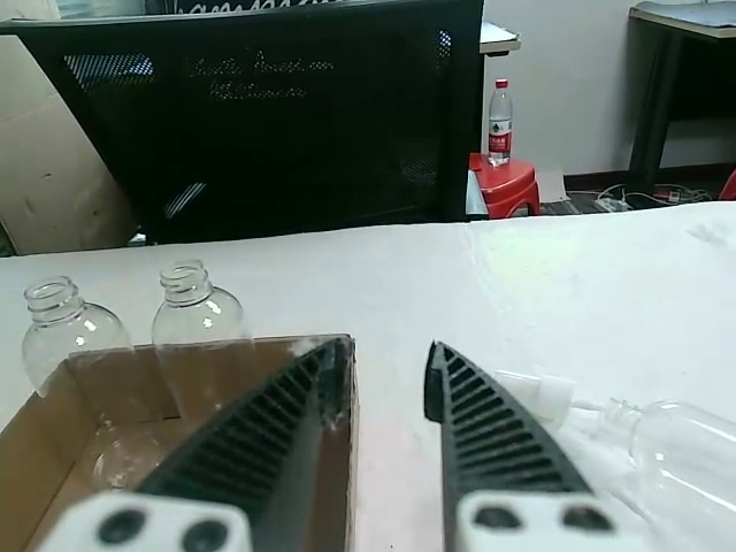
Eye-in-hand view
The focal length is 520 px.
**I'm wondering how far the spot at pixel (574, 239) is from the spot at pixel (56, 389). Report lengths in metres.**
0.385

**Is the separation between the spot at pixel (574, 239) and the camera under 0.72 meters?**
Yes

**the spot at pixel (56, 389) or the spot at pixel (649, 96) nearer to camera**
spot at pixel (56, 389)

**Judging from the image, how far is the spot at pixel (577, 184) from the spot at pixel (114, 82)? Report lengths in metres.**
2.166

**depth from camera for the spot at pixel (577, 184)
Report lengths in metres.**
2.370

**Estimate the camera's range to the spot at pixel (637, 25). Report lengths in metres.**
2.019

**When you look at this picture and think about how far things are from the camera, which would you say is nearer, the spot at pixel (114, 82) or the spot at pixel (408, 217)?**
spot at pixel (114, 82)

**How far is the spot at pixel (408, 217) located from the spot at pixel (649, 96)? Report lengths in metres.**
1.866

